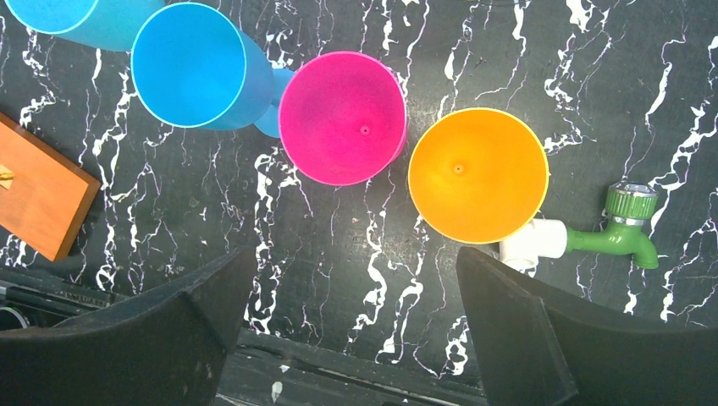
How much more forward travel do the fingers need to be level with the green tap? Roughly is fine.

111 mm

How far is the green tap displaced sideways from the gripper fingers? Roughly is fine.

right 258 mm

